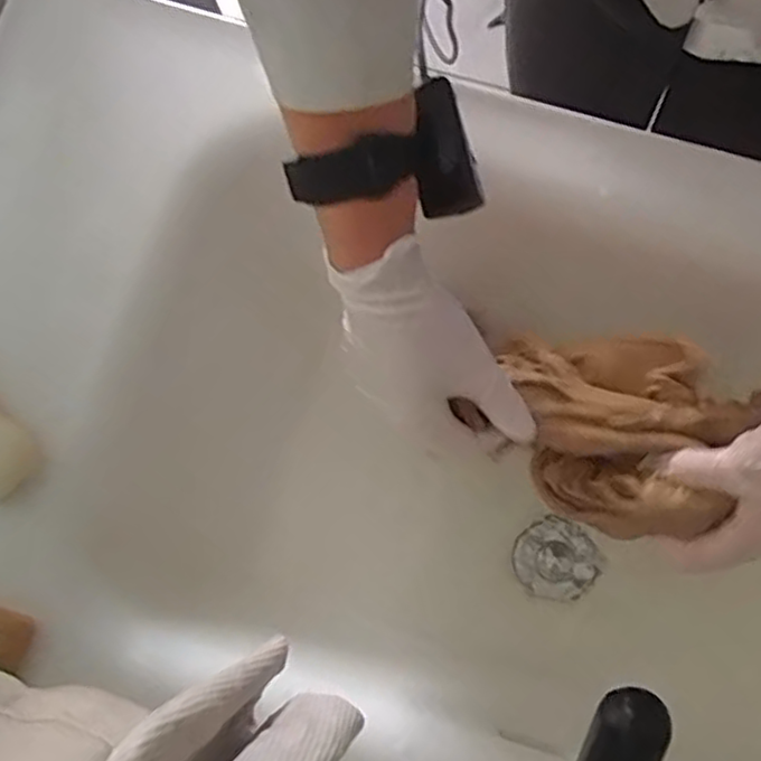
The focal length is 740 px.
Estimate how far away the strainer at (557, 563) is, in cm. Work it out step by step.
Endpoints: (510, 560), (605, 560)
Physical size: about 7.0 cm
Apparent size = 605 - 510 = 95 px
Depth = focal length * physical size / apparent size = 740 * 7.0 / 95 = 54.5 cm
